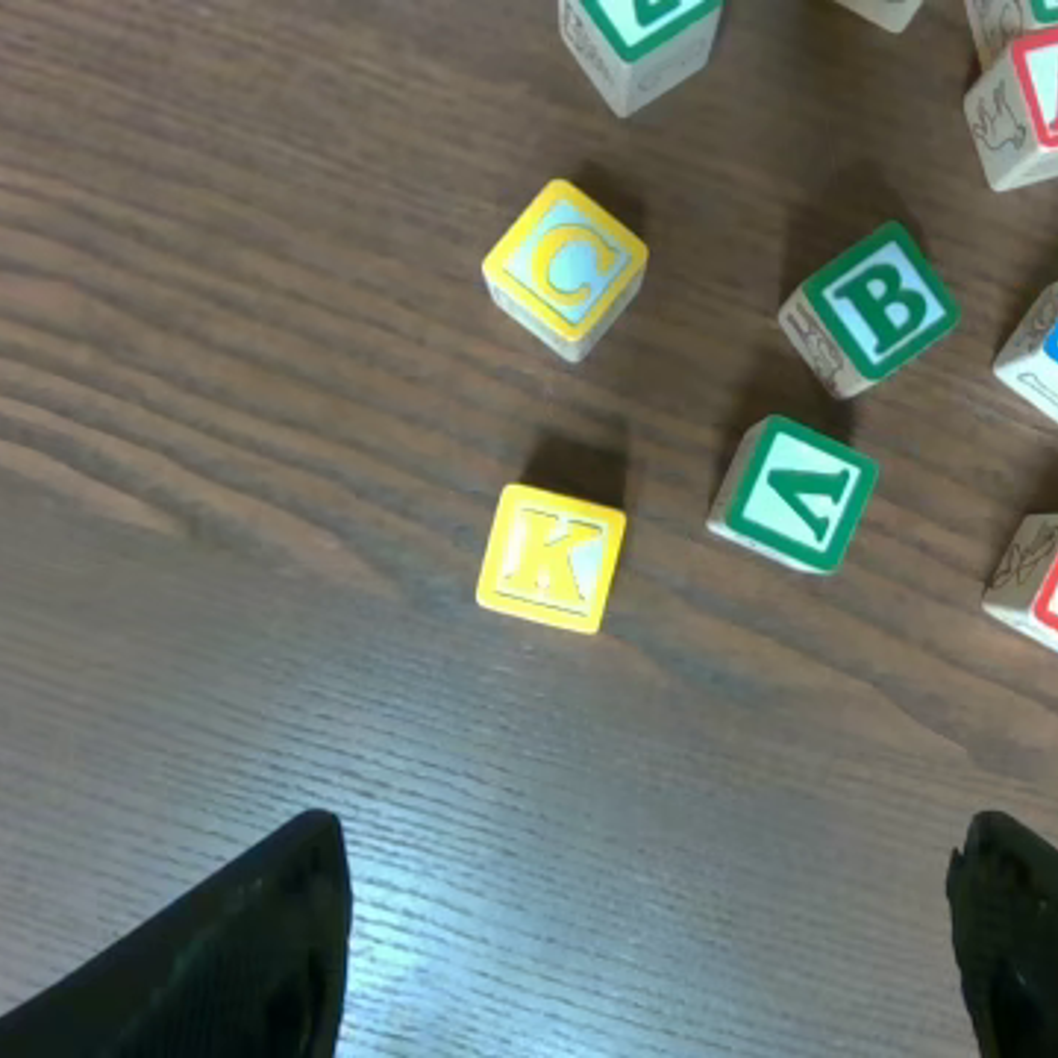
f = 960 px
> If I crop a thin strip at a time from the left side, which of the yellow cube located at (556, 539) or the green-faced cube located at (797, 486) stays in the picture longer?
The green-faced cube
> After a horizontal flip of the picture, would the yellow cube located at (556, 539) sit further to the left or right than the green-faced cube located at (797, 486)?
Right
